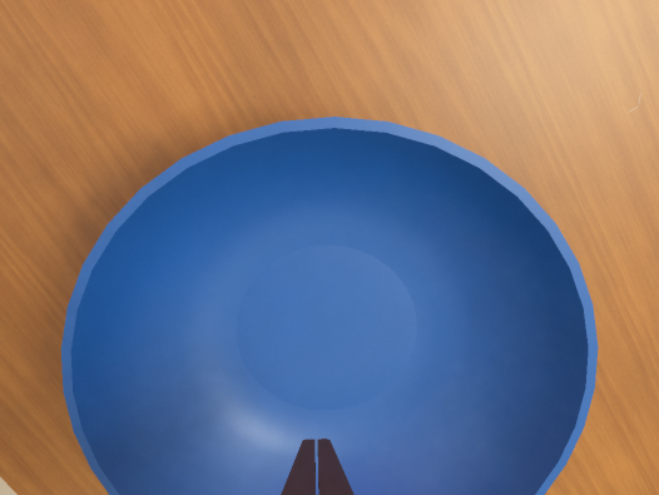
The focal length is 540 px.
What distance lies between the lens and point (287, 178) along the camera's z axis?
17.8cm

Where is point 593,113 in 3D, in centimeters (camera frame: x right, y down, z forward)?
(9.4, -4.8, 19.6)

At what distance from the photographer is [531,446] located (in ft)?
0.631

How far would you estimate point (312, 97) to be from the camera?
0.190m

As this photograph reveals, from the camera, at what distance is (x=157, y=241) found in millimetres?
174

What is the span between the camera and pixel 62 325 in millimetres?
211

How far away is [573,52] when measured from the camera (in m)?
0.189

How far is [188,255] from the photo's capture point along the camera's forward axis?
0.188 m

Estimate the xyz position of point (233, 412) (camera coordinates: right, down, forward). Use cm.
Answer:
(-3.9, 6.7, 21.6)

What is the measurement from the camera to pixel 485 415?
0.677 ft

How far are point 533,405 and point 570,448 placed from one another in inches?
0.70

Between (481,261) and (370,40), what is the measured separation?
8.5 cm

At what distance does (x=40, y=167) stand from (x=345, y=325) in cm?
12.7

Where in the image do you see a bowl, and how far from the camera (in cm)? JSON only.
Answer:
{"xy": [330, 336], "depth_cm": 21.3}

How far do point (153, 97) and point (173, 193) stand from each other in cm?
4.8
